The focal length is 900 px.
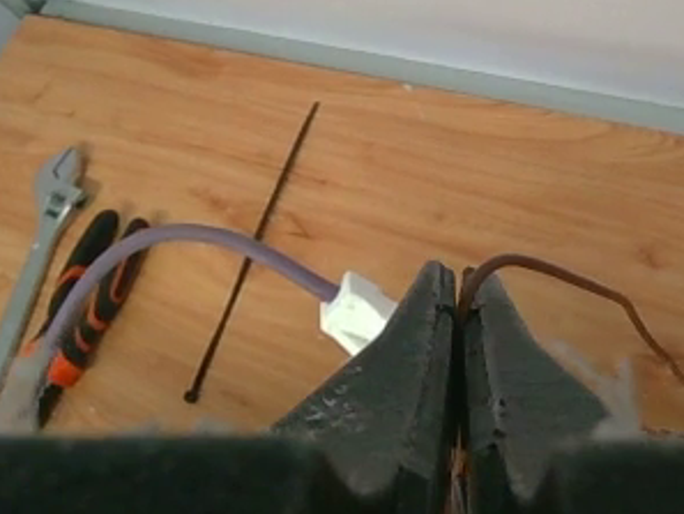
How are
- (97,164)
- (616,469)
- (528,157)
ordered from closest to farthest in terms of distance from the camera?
(616,469), (528,157), (97,164)

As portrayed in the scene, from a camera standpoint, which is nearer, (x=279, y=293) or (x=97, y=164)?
(x=279, y=293)

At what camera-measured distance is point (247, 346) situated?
64.3 centimetres

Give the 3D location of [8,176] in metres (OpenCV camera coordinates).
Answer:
(-0.296, -0.075, 0.846)

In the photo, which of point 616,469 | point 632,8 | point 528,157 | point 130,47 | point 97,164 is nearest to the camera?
point 616,469

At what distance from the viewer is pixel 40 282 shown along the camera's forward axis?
2.487ft

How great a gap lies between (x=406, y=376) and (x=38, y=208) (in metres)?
0.76

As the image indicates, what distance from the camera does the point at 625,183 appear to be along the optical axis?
560 millimetres

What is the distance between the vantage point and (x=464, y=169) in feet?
2.04

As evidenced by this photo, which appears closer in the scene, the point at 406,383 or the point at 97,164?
the point at 406,383

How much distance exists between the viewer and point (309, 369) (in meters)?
0.61

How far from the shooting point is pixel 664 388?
0.50 metres

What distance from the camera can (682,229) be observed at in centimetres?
52.9

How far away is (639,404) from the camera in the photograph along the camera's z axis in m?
0.50

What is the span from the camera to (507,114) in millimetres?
625

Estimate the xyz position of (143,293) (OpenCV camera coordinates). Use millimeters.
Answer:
(-147, 26, 709)

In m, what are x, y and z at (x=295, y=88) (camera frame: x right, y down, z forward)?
(-0.036, -0.137, 0.733)

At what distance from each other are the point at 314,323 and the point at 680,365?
0.25 m

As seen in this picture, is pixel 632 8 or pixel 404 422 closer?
pixel 404 422

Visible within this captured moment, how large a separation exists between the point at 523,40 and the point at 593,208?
129mm

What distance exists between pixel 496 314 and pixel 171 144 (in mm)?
678

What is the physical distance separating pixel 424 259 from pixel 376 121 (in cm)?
13.1

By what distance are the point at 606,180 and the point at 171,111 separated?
39.3 centimetres
